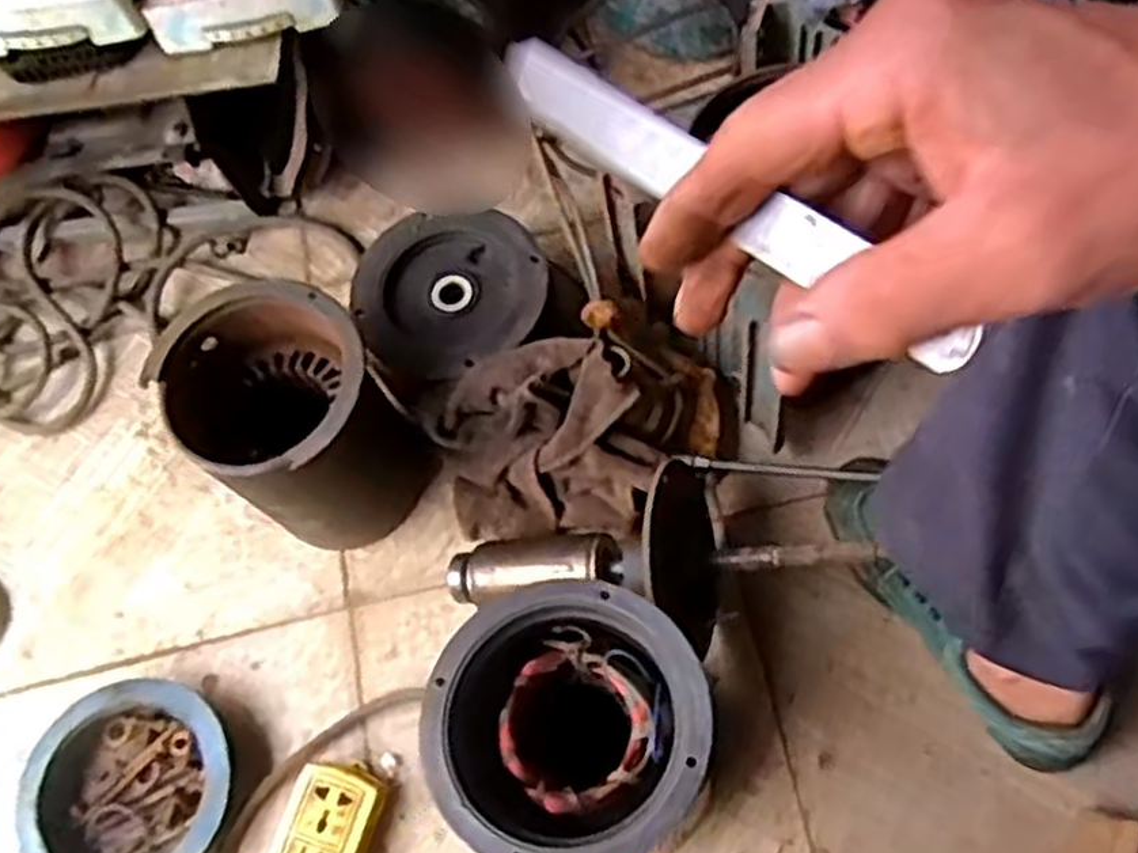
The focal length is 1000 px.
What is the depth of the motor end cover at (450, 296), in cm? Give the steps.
Edges: (350, 296), (549, 296)
Actual span: about 15.0 cm
Span in the image = 549 - 350 = 199 px
Distance = focal length * actual span / span in the image = 1000 * 15.0 / 199 = 75.4 cm
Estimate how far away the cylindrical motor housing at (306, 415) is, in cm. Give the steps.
Edges: (212, 293), (367, 547)
Actual span: about 22.0 cm
Span in the image = sqrt((367 - 212)^2 + (547 - 293)^2) = 298 px
Distance = focal length * actual span / span in the image = 1000 * 22.0 / 298 = 73.8 cm
